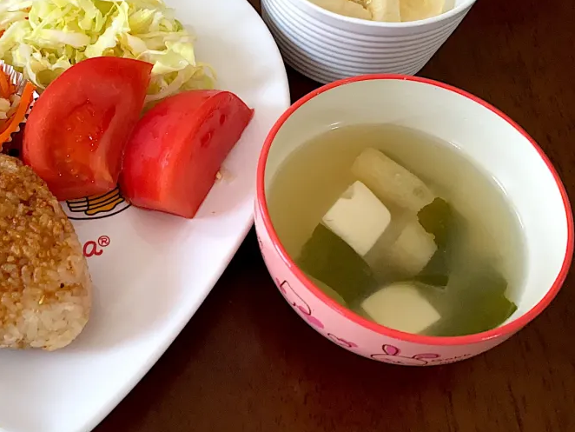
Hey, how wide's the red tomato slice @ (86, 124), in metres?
0.037 metres.
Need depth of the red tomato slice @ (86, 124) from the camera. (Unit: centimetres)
41.5 centimetres.
